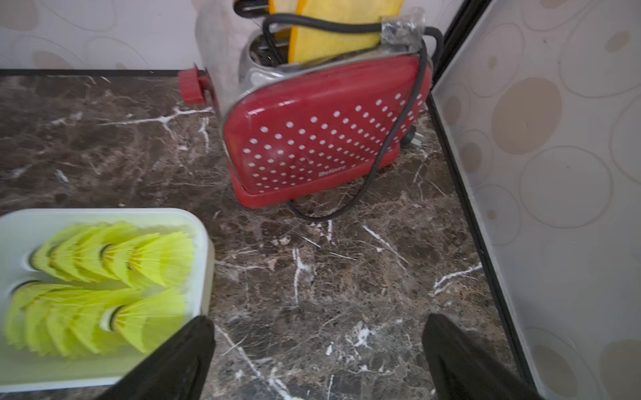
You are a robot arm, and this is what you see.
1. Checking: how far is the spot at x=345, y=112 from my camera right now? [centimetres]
22.6 cm from the camera.
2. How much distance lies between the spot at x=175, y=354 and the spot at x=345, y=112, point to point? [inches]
Close to 8.4 in.
